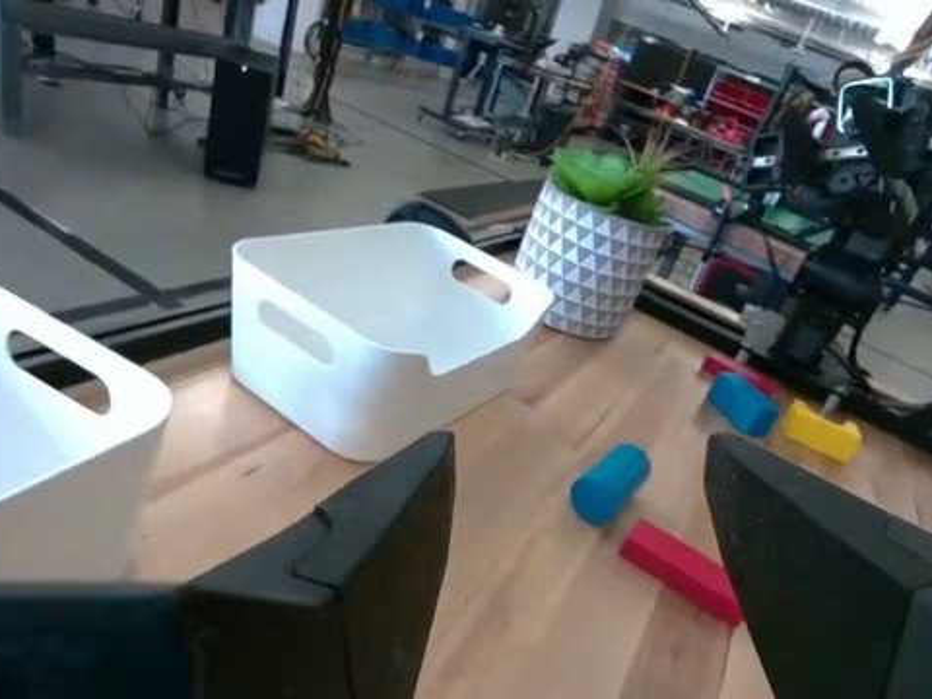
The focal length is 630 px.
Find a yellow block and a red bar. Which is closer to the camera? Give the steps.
Yellow block: pixel (830, 437), depth ≈ 57.8 cm
Red bar: pixel (657, 552), depth ≈ 35.9 cm
Comparison: 35.9 < 57.8
Closer to the camera: red bar
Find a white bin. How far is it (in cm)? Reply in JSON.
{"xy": [377, 348], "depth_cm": 31.8}
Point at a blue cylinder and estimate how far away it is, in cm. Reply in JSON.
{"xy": [604, 486], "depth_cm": 37.7}
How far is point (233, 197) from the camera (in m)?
3.028
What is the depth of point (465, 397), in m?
0.415
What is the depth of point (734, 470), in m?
0.095
